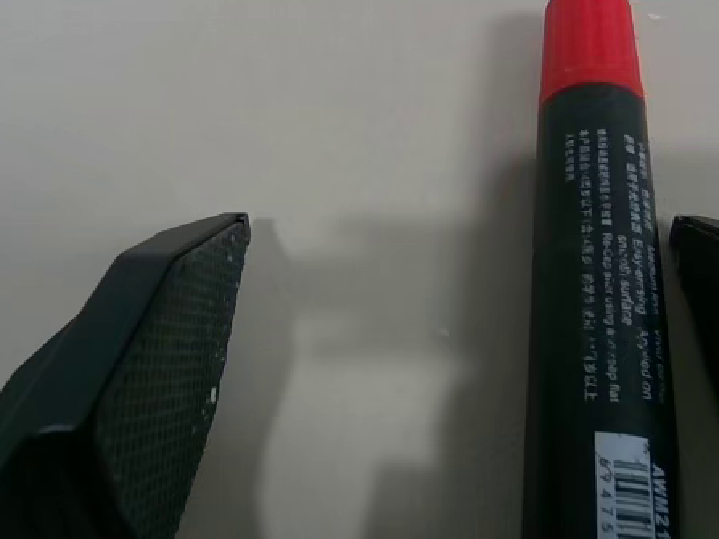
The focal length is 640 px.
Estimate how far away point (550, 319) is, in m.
0.08
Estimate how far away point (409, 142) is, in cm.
11.8
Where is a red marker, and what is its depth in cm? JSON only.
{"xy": [595, 283], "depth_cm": 8.1}
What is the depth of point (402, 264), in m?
0.10
